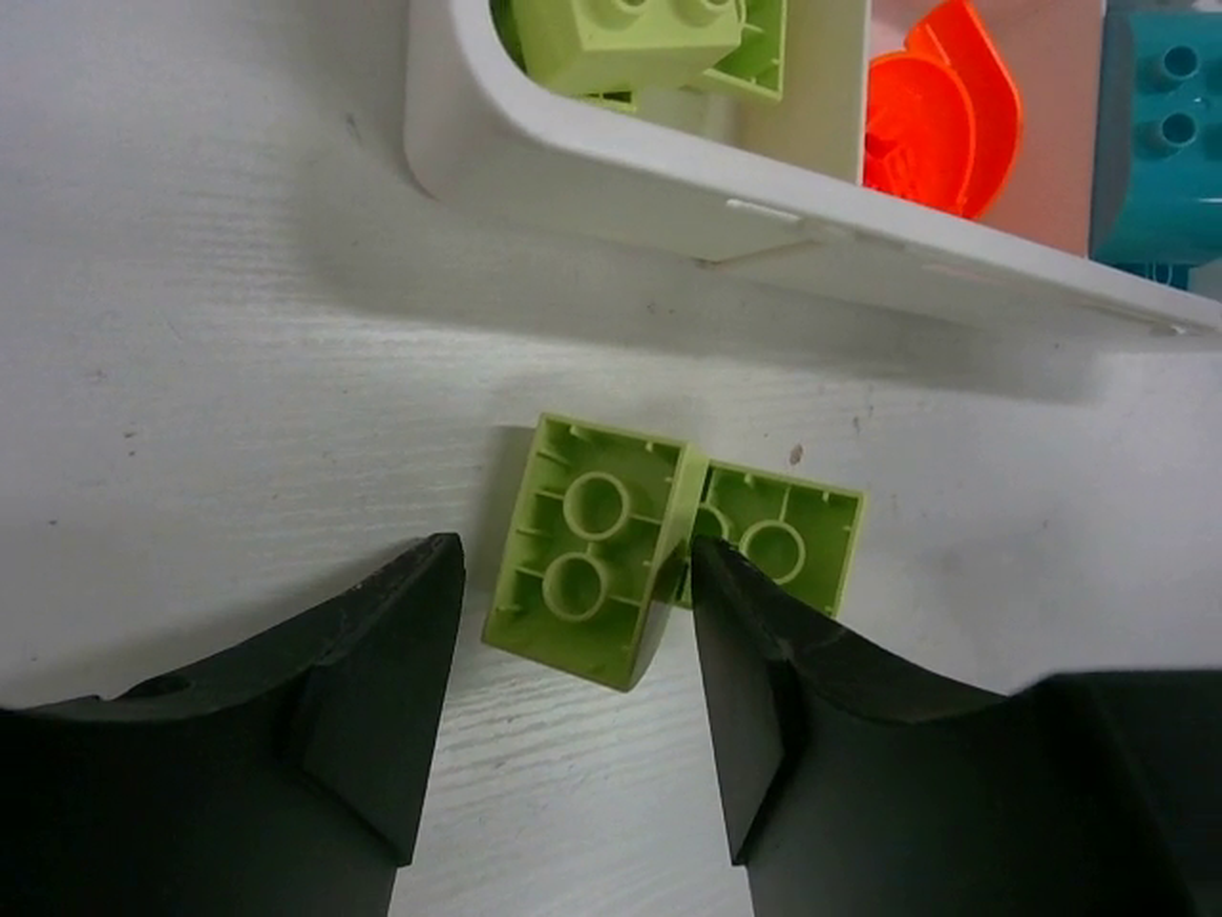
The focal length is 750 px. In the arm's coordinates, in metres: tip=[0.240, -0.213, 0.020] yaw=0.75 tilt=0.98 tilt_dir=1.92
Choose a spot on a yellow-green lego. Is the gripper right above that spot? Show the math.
Yellow-green lego: at (583, 46)
Where the gripper would land: (585, 550)
Gap right in the image ≈ -0.017 m
Gap up in the image ≈ 0.080 m
Image right, in the arm's axes = (cos(yaw), sin(yaw)) = (cos(0.75), sin(0.75)) = (0.732, 0.682)
Image up, in the arm's axes = (-sin(yaw), cos(yaw)) = (-0.682, 0.732)
Move = gap right × image right + gap up × image up = -0.017 × (0.732, 0.682) + 0.080 × (-0.682, 0.732) = (-0.067, 0.047) m
Goal = tip + move = (0.240, -0.213) + (-0.067, 0.047) = (0.173, -0.166) m
Length of the move = √((-0.067)² + 0.047²) = 0.082 m
Lined up (within 0.02 m)? 0.082 ≥ 0.02, so no
